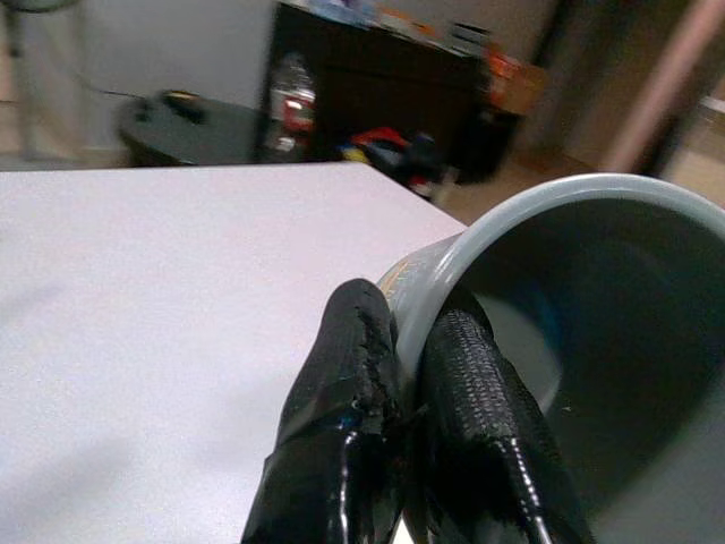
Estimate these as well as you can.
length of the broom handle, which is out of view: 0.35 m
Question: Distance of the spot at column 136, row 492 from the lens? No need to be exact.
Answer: Roughly 0.24 m

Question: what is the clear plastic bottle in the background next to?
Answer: the dark piece of furniture

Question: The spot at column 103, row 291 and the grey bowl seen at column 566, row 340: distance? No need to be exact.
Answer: Roughly 0.34 m

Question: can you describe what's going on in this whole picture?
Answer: two black gripper fingers are pinching the rim of a grey, tilted container above a white tabletop. behind the table there's a blurry room with a dark piece of furniture, a clear plastic bottle with a red label and some clutter.

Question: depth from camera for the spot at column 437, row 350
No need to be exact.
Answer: Roughly 0.07 m

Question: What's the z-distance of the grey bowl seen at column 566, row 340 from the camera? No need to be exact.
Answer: Roughly 0.14 m

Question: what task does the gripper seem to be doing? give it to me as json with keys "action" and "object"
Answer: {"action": "holding by the rim, maybe lifting or moving", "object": "grey container"}

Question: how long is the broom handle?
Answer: the broom handle is 0.35 m long.

